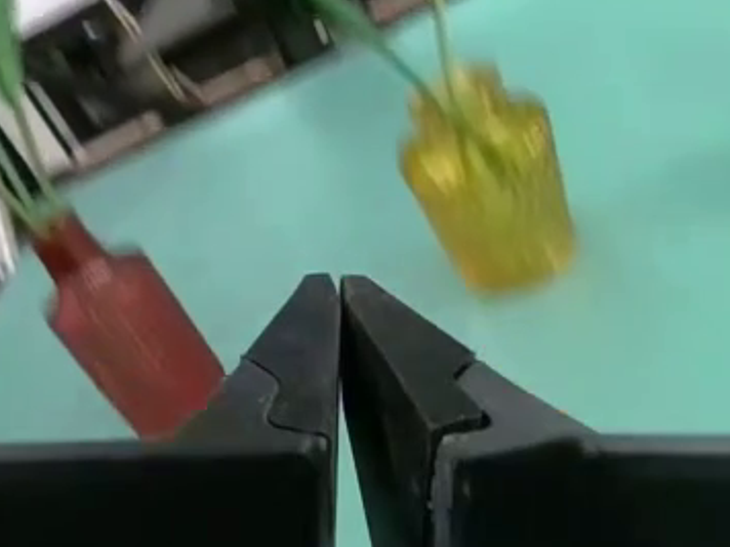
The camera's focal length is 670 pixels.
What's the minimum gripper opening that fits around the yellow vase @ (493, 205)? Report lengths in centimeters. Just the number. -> 6.5
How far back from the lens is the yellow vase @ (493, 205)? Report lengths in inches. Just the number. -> 11.7
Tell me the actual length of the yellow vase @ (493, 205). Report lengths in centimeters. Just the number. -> 10.8
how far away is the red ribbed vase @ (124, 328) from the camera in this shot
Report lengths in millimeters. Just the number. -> 319
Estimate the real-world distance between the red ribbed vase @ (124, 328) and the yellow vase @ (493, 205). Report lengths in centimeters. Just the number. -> 18.2
